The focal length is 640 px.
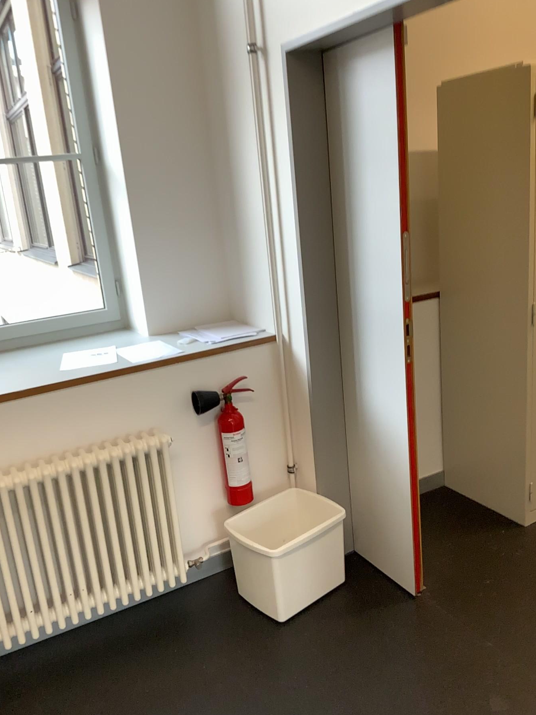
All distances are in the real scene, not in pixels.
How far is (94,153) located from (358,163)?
4.31ft

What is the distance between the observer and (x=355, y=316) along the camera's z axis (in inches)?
94.4

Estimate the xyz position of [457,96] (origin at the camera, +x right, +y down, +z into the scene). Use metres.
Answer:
(0.79, -1.08, 2.67)

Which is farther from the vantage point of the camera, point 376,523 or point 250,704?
point 376,523

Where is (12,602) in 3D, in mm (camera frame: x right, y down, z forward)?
(-863, 827, 2181)

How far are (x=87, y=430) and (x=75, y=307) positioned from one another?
86 cm

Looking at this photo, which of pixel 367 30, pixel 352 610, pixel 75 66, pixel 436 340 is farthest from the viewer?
pixel 436 340

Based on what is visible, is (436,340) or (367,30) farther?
(436,340)

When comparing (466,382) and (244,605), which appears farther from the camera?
(466,382)

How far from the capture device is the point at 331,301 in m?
2.44

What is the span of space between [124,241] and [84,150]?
0.46 m

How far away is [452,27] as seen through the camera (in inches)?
123

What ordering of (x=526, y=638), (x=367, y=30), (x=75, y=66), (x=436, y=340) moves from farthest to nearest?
(x=436, y=340) > (x=75, y=66) > (x=526, y=638) > (x=367, y=30)

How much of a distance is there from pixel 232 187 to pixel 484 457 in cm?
167

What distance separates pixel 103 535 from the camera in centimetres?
232

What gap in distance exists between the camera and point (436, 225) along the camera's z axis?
306 centimetres

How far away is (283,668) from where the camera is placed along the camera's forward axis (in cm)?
214

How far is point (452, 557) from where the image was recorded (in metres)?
2.66

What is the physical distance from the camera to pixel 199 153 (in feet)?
9.28

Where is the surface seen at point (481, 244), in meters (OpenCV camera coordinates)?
(0.90, -0.48, 2.72)

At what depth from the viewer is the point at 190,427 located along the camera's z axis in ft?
8.37

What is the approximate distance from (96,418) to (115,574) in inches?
22.7

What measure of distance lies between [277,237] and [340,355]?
1.71 ft
